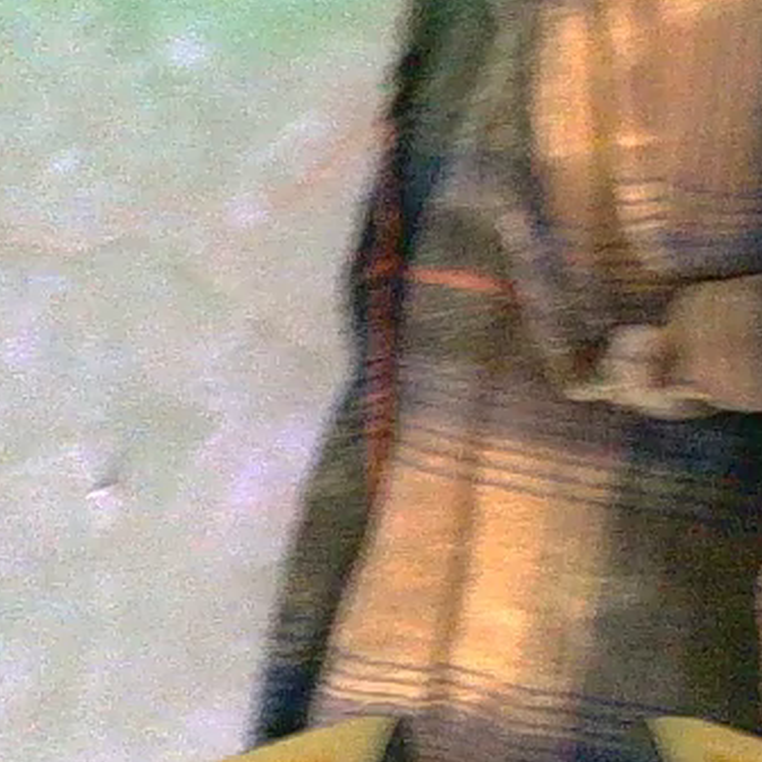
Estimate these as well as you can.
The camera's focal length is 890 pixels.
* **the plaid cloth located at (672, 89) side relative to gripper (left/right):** right
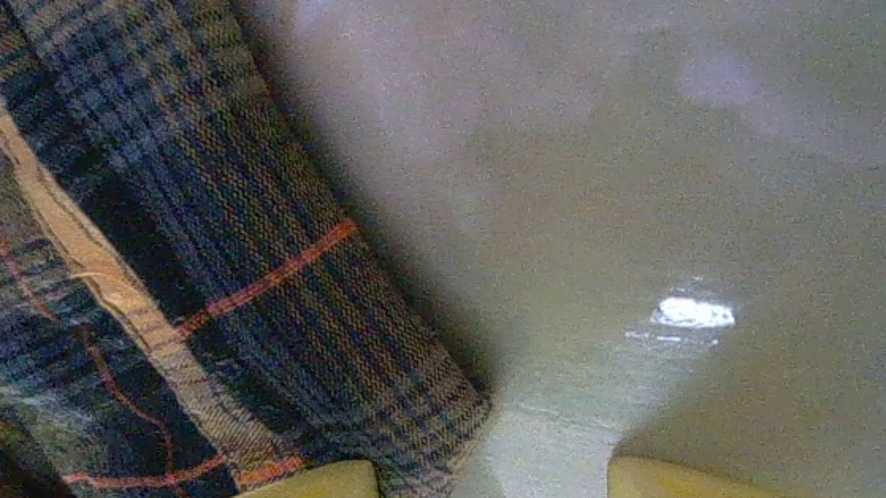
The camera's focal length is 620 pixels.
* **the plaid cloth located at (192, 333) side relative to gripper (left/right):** left
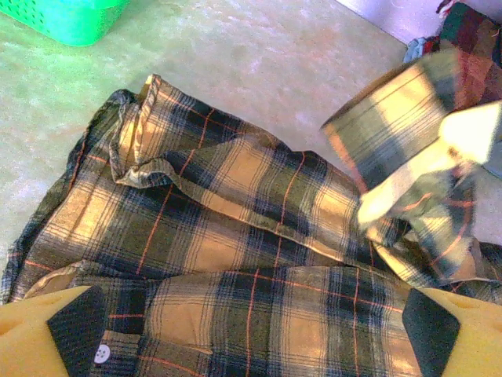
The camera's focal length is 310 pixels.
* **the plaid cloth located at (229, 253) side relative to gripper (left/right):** left
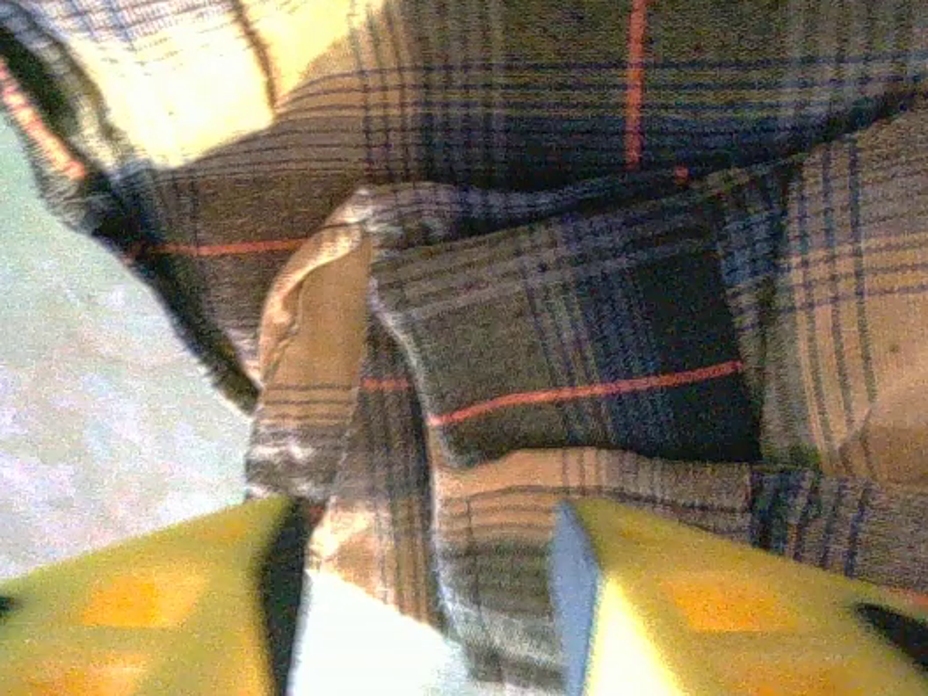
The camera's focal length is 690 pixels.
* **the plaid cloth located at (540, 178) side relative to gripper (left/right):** right
